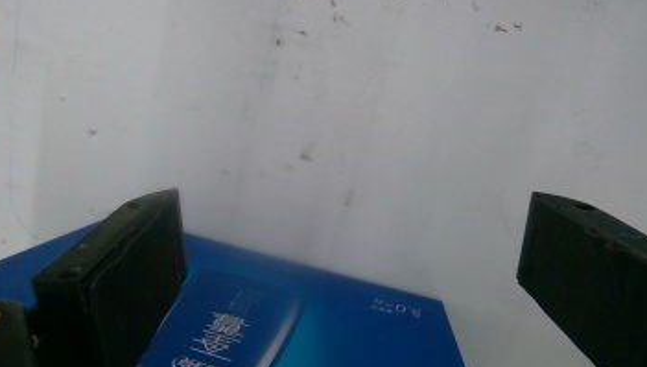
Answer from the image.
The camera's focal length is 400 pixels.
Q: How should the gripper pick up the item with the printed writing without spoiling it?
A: Close the jaws gently on its opposite edges so the printed item isn't crushed or scratched.
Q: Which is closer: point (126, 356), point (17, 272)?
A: Point (126, 356).
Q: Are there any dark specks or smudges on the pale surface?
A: Yes, several small dark marks are scattered across it.
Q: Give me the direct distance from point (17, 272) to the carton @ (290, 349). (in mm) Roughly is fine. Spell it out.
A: One hundred forty-one millimetres.
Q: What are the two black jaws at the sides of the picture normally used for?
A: They are used to grasp and hold objects between them.
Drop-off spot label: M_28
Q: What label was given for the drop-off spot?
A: M_28
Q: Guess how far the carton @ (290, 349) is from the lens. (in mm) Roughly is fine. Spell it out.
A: One hundred ninety millimetres.
